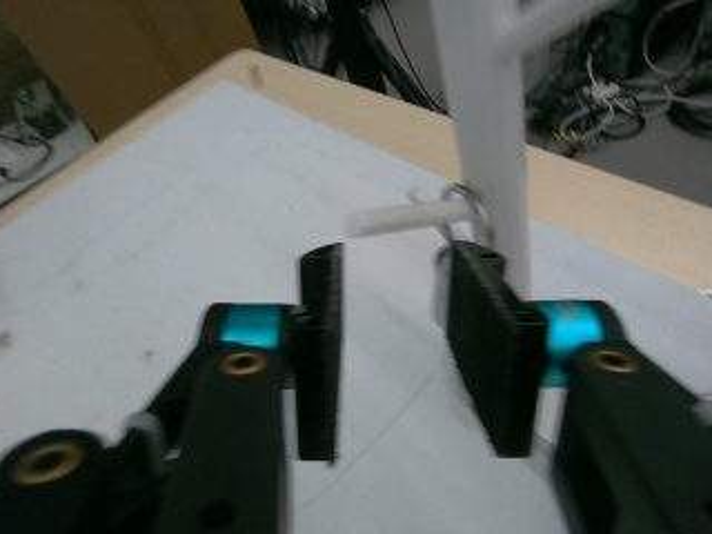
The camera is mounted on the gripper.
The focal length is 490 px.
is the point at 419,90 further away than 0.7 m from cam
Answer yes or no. Yes
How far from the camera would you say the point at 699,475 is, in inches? 2.0 in
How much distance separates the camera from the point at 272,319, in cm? 8.2 cm
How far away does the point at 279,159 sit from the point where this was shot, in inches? 17.7 in
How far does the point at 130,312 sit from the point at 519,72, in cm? 34.3 cm
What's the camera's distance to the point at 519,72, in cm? 12.2 cm
